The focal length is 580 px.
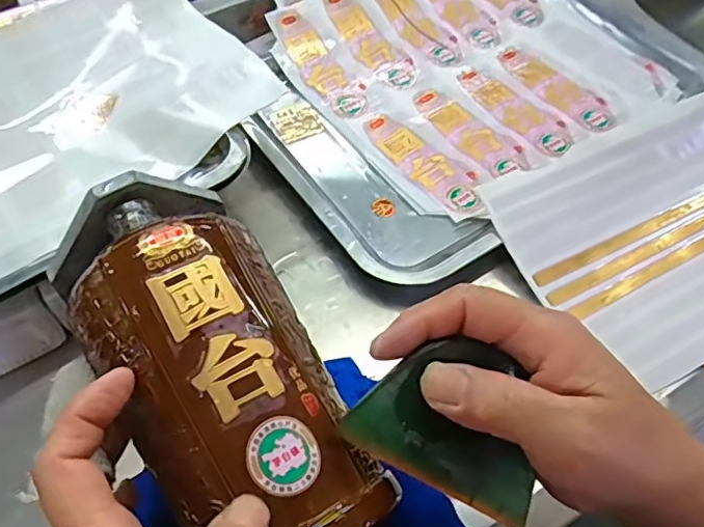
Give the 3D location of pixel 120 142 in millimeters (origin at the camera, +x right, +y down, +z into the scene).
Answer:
(-157, -82, 393)

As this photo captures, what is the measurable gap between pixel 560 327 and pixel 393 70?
358 millimetres

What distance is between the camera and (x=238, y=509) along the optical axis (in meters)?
0.20

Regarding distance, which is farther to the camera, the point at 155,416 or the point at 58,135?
the point at 58,135

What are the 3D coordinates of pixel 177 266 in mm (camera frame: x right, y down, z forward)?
(-71, 1, 231)

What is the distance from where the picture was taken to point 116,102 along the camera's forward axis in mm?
414

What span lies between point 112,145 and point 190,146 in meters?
0.06

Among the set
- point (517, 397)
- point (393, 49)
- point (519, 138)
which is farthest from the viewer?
point (393, 49)

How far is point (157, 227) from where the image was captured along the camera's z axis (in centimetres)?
24.0

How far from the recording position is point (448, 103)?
0.50 meters

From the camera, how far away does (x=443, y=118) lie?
48.8 centimetres

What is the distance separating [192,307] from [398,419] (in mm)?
92

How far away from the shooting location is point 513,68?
52.9cm

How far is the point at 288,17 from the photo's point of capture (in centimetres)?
51.7

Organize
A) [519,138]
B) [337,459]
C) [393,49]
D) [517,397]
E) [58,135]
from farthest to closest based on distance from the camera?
1. [393,49]
2. [519,138]
3. [58,135]
4. [337,459]
5. [517,397]

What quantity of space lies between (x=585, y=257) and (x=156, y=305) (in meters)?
0.30

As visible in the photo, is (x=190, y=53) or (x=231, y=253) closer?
(x=231, y=253)

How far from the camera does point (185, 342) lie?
221mm

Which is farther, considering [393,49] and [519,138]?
[393,49]

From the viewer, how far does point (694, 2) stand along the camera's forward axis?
898 millimetres

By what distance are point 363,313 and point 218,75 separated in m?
0.20

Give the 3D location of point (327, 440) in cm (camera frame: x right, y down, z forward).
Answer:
(-1.0, 7.0, 22.6)
